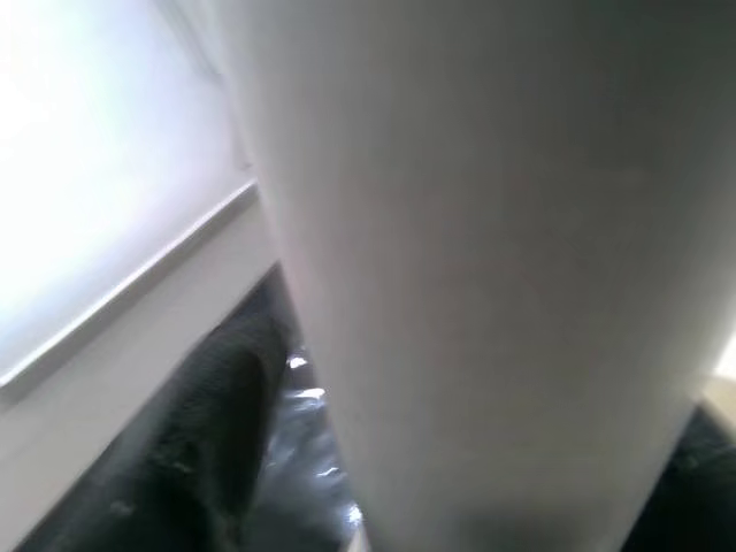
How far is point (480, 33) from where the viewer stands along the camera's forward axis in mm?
40

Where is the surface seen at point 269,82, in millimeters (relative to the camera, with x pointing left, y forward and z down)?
(10, 46, -19)

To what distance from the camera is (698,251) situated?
49 millimetres

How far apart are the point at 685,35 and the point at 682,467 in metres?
0.055

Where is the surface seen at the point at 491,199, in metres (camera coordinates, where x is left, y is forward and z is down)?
(-0.012, 0.046, -0.007)

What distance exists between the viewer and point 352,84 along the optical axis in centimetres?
4.3

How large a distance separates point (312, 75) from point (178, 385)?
46 millimetres

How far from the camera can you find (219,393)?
67mm

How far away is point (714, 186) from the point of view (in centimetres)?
4.6

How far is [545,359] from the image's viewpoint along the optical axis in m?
0.053

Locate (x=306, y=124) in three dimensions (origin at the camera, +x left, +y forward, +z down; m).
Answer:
(0.006, 0.048, -0.015)

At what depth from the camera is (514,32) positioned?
1.54 inches

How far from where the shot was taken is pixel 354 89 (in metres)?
0.044

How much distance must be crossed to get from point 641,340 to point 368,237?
33 mm

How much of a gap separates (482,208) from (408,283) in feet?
0.038

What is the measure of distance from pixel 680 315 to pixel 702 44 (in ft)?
0.094

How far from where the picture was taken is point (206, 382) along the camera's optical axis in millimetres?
67
